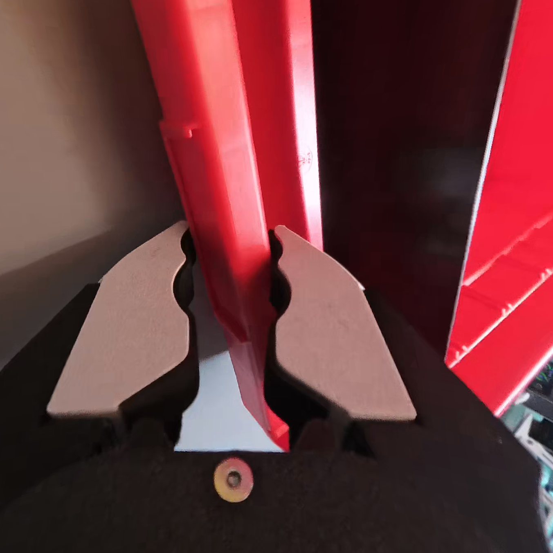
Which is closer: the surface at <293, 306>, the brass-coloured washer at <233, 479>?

brass-coloured washer at <233, 479>

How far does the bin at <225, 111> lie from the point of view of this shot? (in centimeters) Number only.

8.2

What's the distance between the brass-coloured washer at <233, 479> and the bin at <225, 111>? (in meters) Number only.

0.081

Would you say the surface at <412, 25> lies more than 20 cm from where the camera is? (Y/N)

N

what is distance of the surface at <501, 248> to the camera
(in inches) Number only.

9.6

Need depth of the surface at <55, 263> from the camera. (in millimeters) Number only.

117

